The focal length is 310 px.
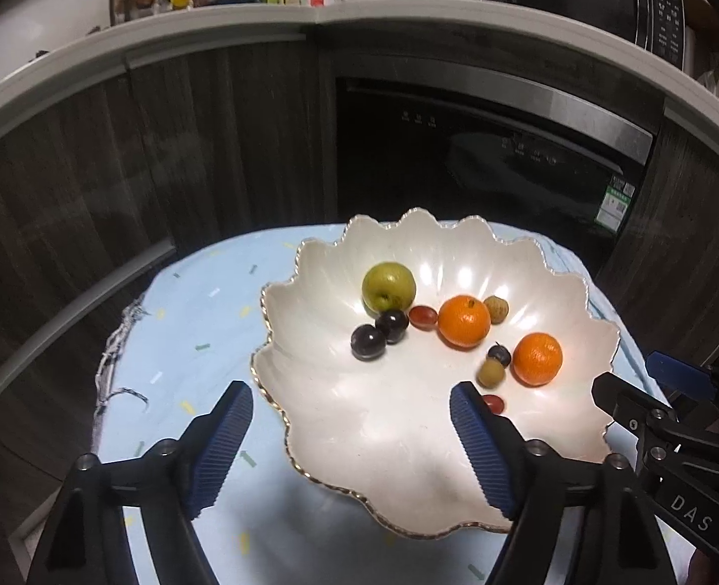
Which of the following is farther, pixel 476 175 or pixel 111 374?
pixel 476 175

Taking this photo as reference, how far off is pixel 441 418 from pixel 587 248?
40.7 centimetres

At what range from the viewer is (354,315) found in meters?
0.275

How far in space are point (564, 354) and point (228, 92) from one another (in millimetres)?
603

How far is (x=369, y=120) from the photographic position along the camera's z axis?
552mm

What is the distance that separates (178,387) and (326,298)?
0.152m

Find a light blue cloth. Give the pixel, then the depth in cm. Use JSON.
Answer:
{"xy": [188, 323], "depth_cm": 27.3}

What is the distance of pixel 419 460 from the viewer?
186 mm

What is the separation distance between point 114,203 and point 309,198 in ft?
1.495

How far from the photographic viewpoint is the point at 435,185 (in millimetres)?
552

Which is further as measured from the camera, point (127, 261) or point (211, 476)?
point (127, 261)

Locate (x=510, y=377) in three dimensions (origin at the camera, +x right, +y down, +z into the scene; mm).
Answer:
(129, 71, 235)

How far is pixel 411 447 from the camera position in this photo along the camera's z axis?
194 millimetres

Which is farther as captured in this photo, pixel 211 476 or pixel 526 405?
pixel 526 405

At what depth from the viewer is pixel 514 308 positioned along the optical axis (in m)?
0.278

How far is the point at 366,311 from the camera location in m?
0.280

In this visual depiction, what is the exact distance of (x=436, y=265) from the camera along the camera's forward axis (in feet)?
1.000

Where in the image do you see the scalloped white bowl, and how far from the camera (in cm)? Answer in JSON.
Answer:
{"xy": [299, 445], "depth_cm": 14.5}

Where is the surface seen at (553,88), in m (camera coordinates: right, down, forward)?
(0.282, -0.298, 0.310)
